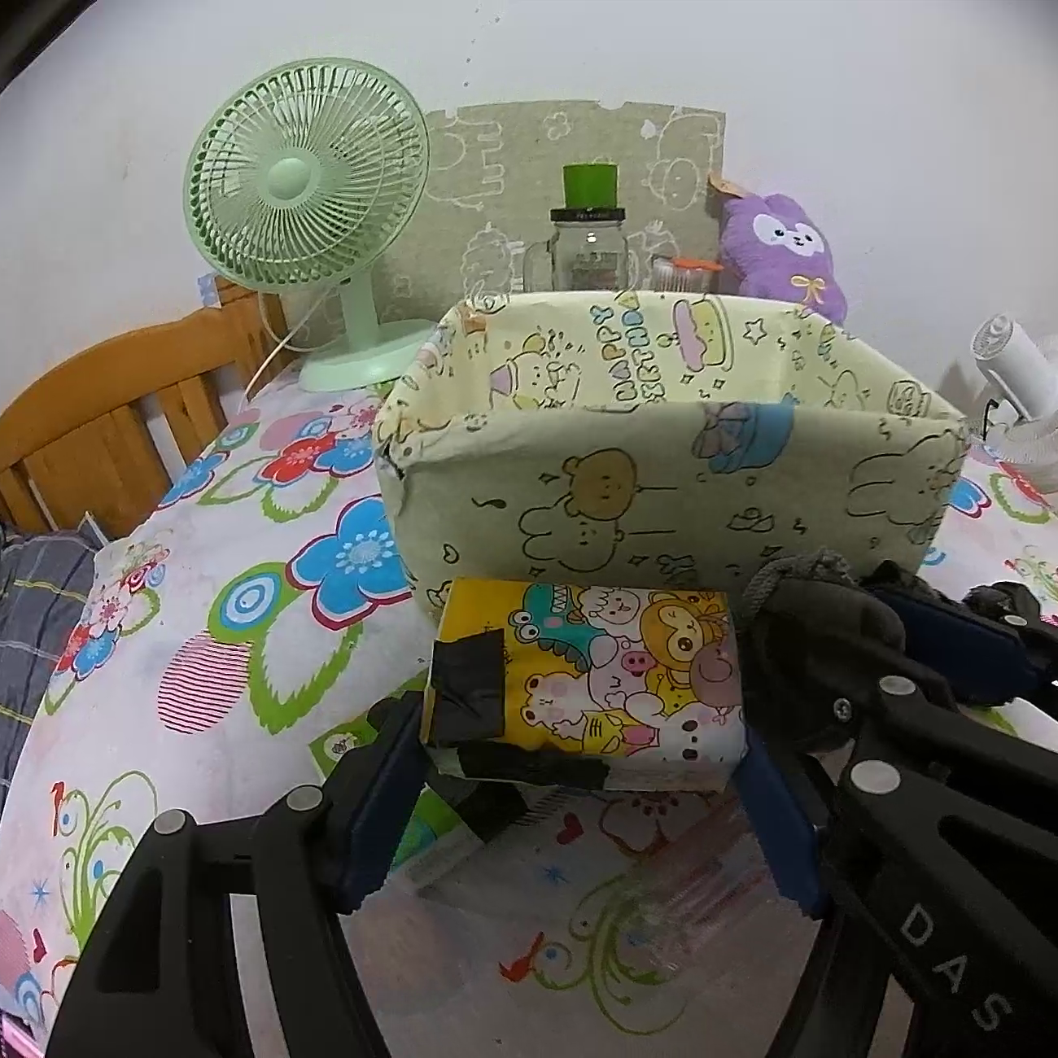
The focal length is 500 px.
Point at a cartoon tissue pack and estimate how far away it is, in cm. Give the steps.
Pixel: (552, 684)
Opposite edges: (430, 677), (741, 696)
Apparent size = √((741 - 430)² + (696 - 677)²) = 312 px
Physical size ≈ 7.3 cm
Depth = focal length · physical size / apparent size = 500 · 7.3 / 312 = 11.7 cm
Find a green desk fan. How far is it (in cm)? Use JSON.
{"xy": [271, 200], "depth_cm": 25.0}
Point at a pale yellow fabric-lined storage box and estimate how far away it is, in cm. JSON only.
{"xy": [628, 439], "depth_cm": 12.3}
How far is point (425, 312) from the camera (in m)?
0.549
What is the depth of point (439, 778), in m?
0.131
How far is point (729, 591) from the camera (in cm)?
17.0
